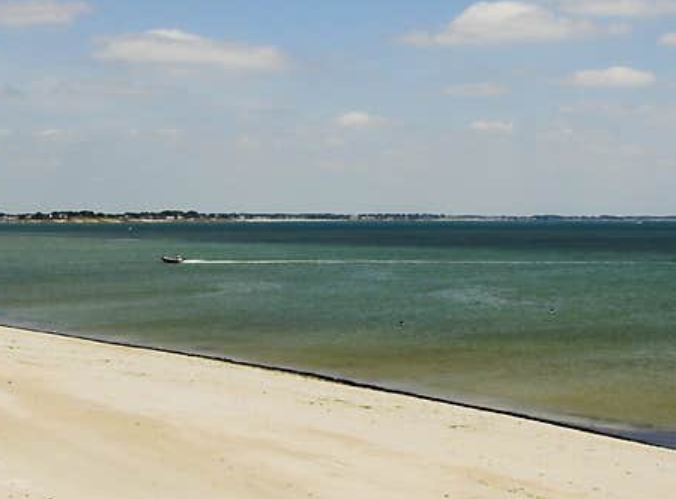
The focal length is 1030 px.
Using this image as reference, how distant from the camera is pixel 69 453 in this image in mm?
21449

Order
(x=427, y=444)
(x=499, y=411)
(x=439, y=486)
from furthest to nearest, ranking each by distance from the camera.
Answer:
(x=499, y=411) → (x=427, y=444) → (x=439, y=486)

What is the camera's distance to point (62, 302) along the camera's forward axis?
212 feet

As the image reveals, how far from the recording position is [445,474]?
21.0 meters

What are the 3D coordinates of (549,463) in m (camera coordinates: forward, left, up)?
(22.70, -4.68, -4.76)

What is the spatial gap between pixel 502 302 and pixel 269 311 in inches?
689

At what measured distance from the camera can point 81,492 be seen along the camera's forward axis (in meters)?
18.3

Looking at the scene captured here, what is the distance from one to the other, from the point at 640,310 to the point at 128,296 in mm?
33722

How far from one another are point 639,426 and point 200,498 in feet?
49.9

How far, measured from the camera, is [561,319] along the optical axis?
57952mm

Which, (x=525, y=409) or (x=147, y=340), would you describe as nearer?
(x=525, y=409)

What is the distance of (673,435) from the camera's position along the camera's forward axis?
27.9 meters

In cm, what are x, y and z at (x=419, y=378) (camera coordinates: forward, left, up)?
(3669, -293, -462)

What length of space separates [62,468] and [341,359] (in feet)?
70.7

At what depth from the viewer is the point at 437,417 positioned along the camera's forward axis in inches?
1110

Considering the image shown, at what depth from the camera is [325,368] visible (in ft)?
126

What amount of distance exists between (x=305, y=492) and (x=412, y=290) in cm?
6011

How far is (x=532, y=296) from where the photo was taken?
75498mm

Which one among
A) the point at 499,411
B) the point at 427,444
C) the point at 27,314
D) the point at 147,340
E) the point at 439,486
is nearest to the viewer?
the point at 439,486

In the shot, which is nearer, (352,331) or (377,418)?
(377,418)

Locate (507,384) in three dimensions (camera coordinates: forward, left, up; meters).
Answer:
(35.61, -5.86, -4.69)

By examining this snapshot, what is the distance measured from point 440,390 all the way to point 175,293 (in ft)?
135

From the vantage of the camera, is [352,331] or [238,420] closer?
[238,420]
